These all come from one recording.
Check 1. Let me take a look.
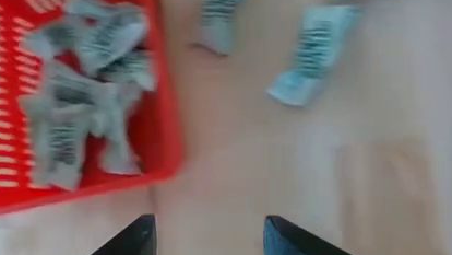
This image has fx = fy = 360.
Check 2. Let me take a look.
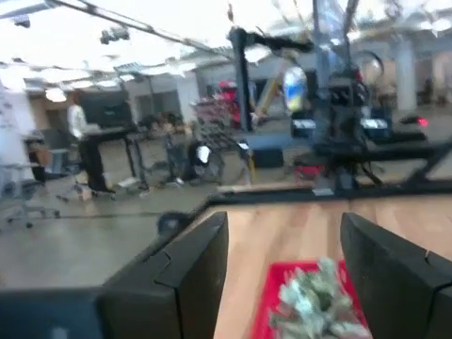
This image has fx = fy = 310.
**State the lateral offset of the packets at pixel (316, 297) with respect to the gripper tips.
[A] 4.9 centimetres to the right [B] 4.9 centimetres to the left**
[A]

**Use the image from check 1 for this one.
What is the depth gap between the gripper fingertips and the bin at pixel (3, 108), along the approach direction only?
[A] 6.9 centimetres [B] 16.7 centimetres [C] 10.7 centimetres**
[C]

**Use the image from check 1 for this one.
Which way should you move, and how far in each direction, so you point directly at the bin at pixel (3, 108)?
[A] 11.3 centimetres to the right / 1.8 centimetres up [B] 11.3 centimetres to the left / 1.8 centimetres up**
[B]

